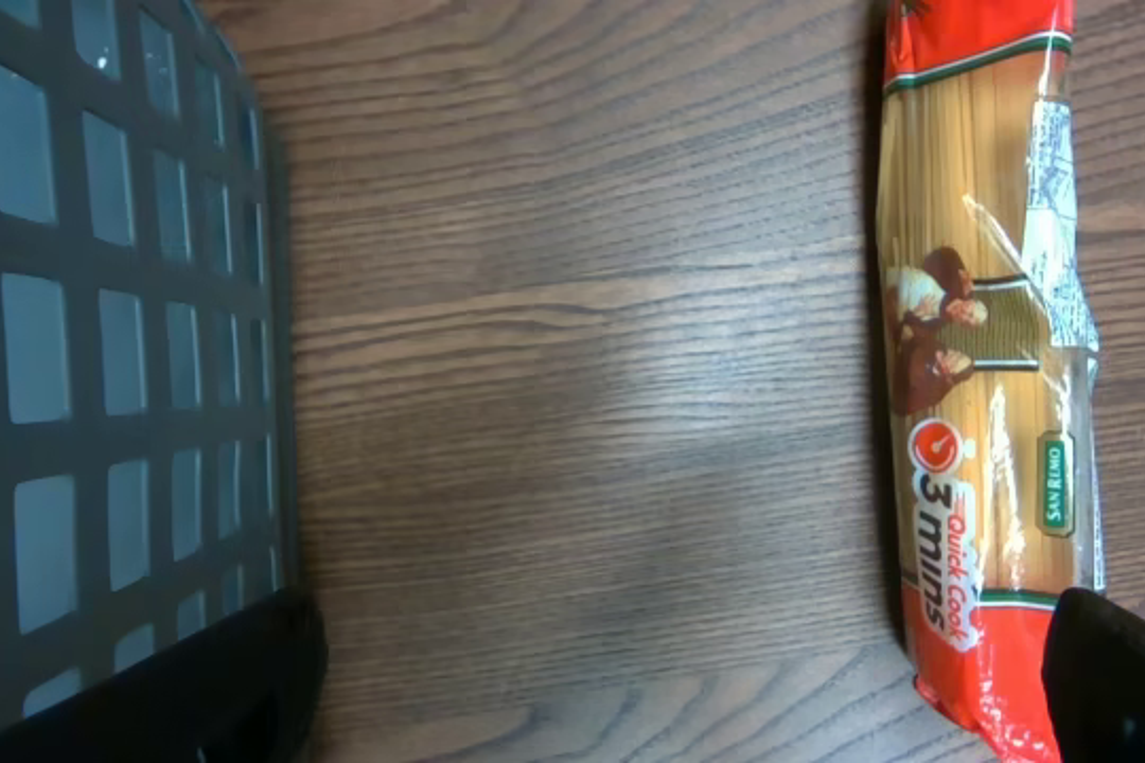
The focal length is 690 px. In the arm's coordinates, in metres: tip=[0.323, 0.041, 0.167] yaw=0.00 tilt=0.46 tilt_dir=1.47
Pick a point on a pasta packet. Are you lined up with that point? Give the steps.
Pasta packet: at (993, 338)
Spot straight below the gripper: (648, 472)
Gap right in the picture ≈ 0.111 m
Gap up in the picture ≈ 0.050 m
Picture right, in the arm's axes = (cos(yaw), sin(yaw)) = (cos(0.00), sin(0.00)) = (1.000, 0.000)
Picture up, in the arm's axes = (-sin(yaw), cos(yaw)) = (0.000, 1.000)
Move = gap right · picture right + gap up · picture up = 0.111 · (1.000, 0.000) + 0.050 · (0.000, 1.000) = (0.111, 0.050) m
Target = tip + move = (0.323, 0.041) + (0.111, 0.050) = (0.434, 0.091) m
Distance to move = √(0.111² + 0.050²) = 0.122 m
Lined up (within 0.02 m)? 0.122 ≥ 0.02, so no
